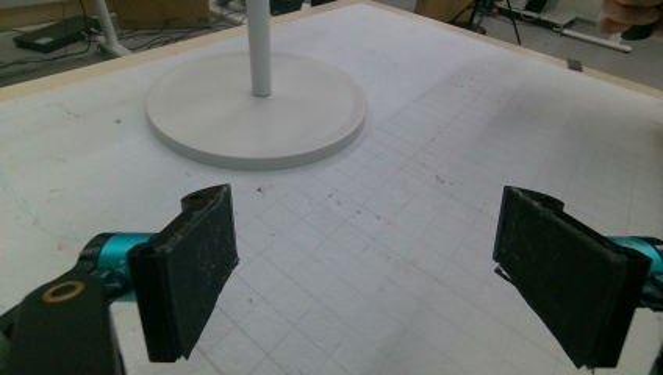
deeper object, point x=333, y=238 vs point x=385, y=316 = Point x=333, y=238
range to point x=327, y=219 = 24 cm
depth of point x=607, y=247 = 7 cm
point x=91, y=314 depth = 5 cm
